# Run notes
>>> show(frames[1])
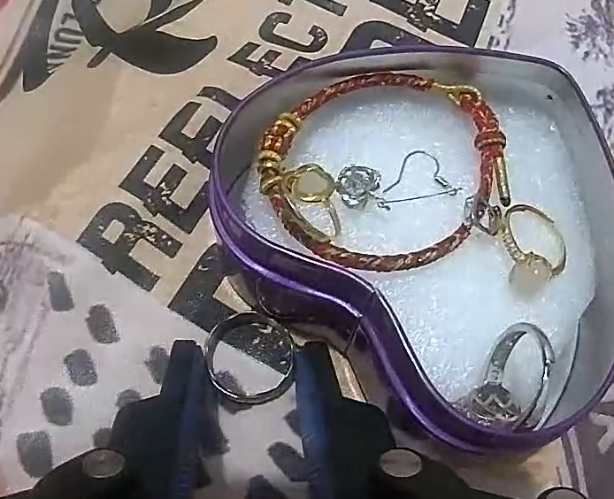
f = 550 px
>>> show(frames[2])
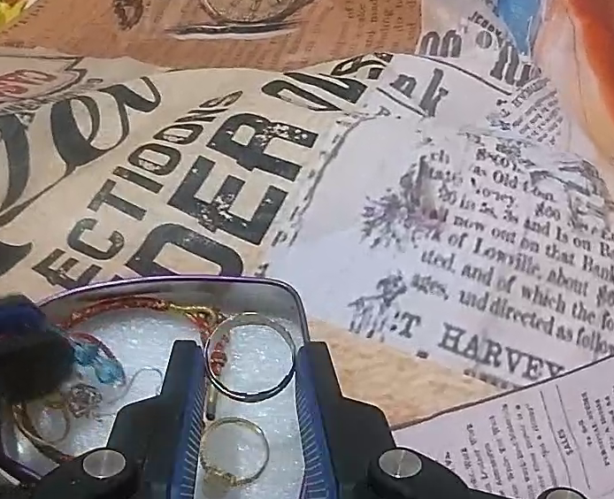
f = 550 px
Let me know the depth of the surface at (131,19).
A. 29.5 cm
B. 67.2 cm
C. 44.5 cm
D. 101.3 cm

C

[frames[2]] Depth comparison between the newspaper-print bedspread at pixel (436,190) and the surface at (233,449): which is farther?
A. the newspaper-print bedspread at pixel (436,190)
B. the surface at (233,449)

A

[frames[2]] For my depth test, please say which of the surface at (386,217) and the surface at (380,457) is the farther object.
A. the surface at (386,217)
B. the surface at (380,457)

A

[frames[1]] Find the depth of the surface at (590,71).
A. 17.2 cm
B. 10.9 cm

A

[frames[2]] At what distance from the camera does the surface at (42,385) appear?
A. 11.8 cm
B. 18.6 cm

A

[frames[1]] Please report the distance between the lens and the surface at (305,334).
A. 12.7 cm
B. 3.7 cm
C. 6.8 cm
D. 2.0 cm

A

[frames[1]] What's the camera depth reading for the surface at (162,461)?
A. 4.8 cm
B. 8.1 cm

B

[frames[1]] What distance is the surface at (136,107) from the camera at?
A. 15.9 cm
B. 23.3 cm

A

